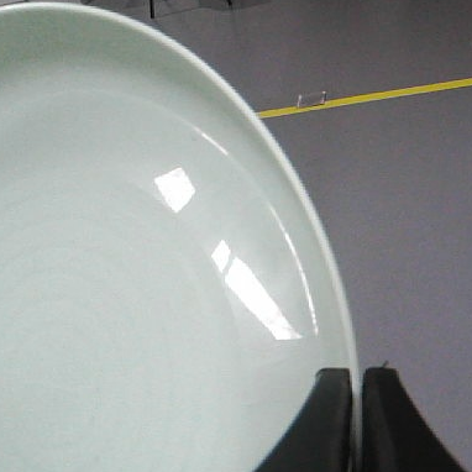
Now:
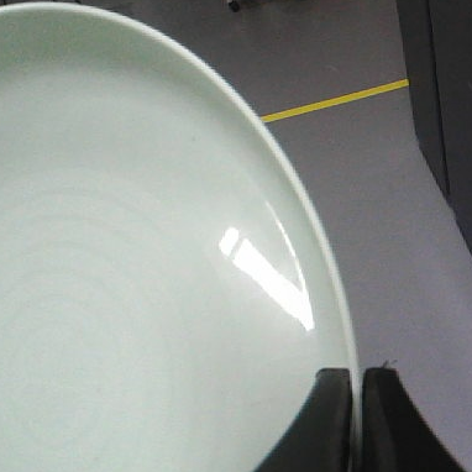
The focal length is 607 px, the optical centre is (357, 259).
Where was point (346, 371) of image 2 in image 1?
on the gripper
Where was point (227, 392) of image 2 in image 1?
moved
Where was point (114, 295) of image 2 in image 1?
moved
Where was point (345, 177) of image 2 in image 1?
out of view
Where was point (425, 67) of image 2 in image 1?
out of view
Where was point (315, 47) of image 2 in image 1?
[456, 23]
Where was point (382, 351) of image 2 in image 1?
out of view
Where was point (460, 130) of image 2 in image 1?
out of view
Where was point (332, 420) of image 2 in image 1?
on the gripper
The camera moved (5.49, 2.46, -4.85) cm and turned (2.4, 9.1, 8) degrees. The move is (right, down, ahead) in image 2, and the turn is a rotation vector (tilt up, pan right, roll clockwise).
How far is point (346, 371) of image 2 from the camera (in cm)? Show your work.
In image 1: it moves with the camera, so can't triangulate
Estimated depth ≈ 11.3 cm
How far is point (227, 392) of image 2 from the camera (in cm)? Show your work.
In image 1: it moved, so can't triangulate
Estimated depth ≈ 14.6 cm
